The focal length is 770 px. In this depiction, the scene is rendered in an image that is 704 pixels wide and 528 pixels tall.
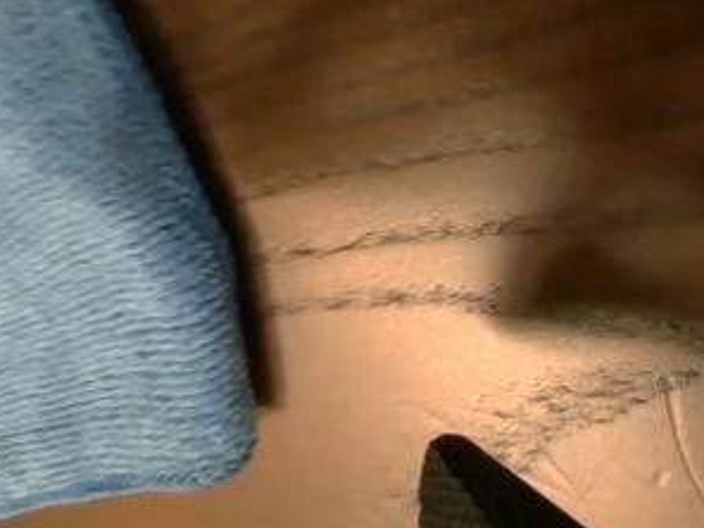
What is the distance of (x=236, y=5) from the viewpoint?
0.103m

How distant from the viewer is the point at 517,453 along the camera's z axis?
0.121 metres

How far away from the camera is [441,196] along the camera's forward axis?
10.6 centimetres

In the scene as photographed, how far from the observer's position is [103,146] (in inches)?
4.49

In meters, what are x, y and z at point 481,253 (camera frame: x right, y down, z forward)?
(0.016, -0.002, 0.108)

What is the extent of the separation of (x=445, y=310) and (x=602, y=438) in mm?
27

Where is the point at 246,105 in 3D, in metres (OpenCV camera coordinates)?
(-0.015, -0.023, 0.110)

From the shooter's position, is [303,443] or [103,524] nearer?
[303,443]

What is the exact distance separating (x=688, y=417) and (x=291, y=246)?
0.056 meters

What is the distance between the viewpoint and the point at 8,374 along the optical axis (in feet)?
0.503

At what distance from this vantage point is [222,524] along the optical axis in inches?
5.92

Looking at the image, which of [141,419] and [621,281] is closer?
[621,281]

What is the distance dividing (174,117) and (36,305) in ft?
0.169

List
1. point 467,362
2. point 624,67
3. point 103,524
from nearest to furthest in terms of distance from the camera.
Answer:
point 624,67 < point 467,362 < point 103,524

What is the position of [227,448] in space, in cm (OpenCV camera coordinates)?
(-2.1, 3.1, 12.9)

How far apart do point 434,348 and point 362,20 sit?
4.8cm

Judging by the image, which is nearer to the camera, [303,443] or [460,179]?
[460,179]

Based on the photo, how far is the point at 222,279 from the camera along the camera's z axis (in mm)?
117

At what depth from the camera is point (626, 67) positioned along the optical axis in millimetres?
93

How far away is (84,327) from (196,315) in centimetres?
2.9

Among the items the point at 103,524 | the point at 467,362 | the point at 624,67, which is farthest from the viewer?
the point at 103,524

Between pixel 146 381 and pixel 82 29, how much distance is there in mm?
60

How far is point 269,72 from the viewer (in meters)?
0.106
